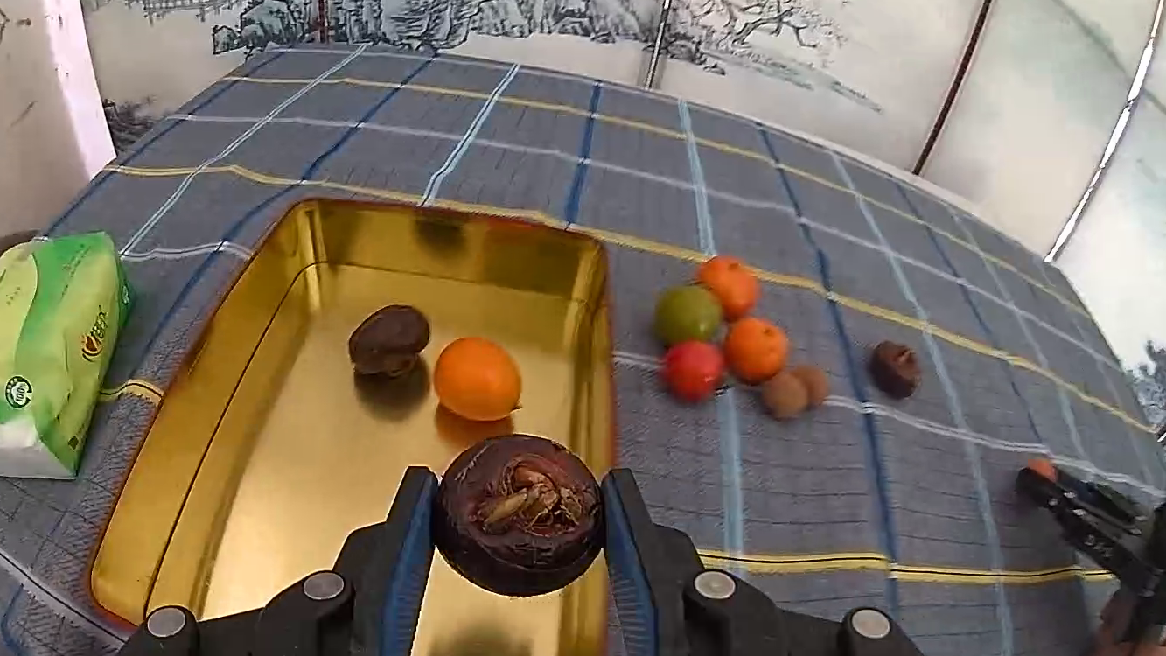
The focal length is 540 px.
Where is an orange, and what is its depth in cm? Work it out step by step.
Position in the image: (476, 379)
Edges: (434, 380), (521, 380)
Span in pixels = 521 − 434 = 87 px
Physical span ≈ 3.9 cm
Depth = focal length × physical span / span in pixels = 540 × 3.9 / 87 = 24.2 cm
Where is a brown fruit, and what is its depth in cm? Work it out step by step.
Position in the image: (388, 341)
Edges: (349, 358), (429, 328)
Span in pixels = √((429 − 349)² + (358 − 328)²) = 85 px
Physical span ≈ 4.1 cm
Depth = focal length × physical span / span in pixels = 540 × 4.1 / 85 = 26.0 cm
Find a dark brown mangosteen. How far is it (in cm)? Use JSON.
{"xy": [516, 516], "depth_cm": 10.2}
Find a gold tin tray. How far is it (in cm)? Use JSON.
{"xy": [244, 452], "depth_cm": 22.4}
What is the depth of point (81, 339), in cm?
20.6
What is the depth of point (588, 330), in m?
0.291
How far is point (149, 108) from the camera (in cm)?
74.1
